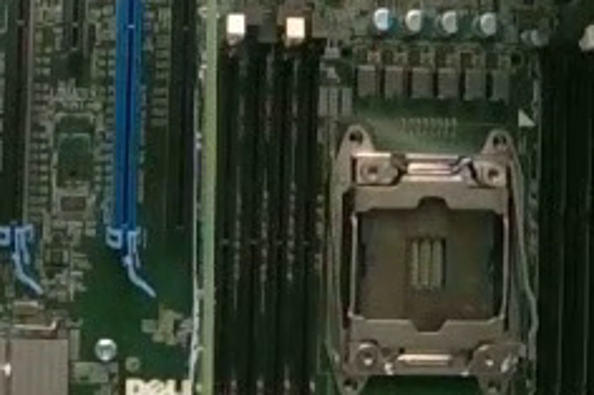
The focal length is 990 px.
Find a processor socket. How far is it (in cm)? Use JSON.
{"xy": [421, 222], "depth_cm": 37.7}
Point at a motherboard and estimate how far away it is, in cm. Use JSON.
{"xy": [343, 298], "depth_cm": 37.5}
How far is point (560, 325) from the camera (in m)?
0.378
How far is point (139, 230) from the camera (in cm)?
37.4
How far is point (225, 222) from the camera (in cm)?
37.3
